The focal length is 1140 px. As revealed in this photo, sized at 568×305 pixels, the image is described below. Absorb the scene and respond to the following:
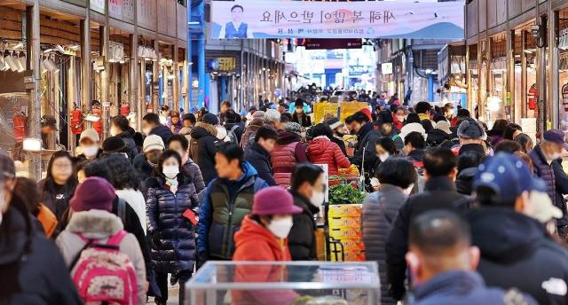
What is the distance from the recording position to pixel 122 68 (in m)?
27.1

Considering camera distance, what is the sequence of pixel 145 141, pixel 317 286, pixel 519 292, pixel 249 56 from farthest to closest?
pixel 249 56 → pixel 145 141 → pixel 317 286 → pixel 519 292

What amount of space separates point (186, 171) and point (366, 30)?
801 inches

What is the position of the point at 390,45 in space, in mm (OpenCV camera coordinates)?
(7415, -7477, 79812)

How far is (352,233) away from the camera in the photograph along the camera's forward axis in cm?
960

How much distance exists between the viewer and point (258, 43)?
64.5m

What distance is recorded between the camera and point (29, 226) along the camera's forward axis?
5148 millimetres

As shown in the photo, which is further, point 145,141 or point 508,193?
point 145,141

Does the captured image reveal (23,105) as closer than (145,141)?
No

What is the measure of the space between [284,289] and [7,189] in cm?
145

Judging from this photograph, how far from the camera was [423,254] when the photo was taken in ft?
12.3

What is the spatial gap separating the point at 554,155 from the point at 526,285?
23.1ft

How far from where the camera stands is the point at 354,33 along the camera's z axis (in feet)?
98.6

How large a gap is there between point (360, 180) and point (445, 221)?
8566 mm

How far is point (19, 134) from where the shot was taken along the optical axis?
15.4 m

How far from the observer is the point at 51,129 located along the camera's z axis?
15.5 metres

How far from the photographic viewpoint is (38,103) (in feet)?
49.6

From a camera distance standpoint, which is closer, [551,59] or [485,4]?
[551,59]

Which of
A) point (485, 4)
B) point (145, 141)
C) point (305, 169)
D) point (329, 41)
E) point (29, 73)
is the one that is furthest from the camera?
point (329, 41)

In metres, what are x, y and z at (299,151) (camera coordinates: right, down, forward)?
(0.17, -0.01, 12.48)

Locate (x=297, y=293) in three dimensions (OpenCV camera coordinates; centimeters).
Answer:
(7, 73, 585)

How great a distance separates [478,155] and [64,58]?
44.9 feet

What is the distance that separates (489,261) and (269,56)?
6888 centimetres
